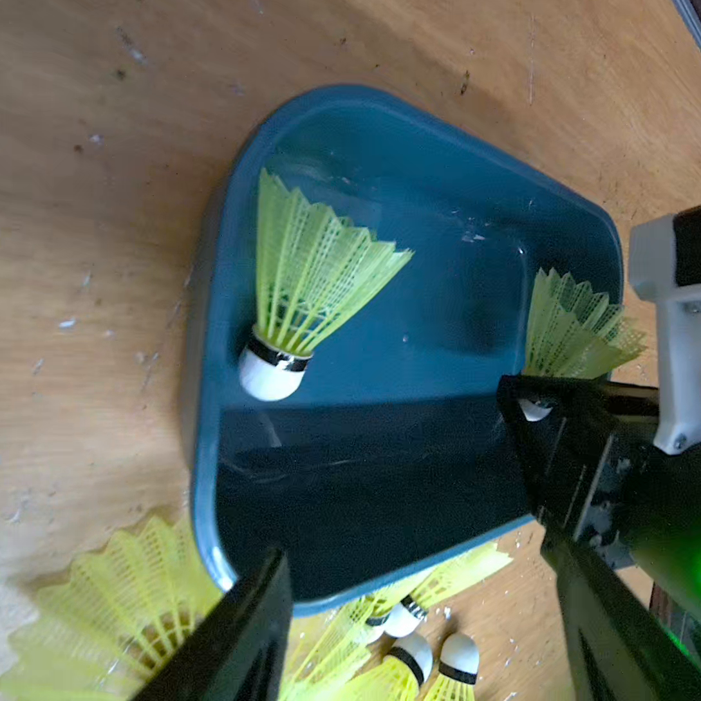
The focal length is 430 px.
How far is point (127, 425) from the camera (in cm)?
16.2
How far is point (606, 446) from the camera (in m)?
0.16
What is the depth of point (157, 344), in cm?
16.5
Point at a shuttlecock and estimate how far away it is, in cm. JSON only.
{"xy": [323, 262], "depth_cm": 15.6}
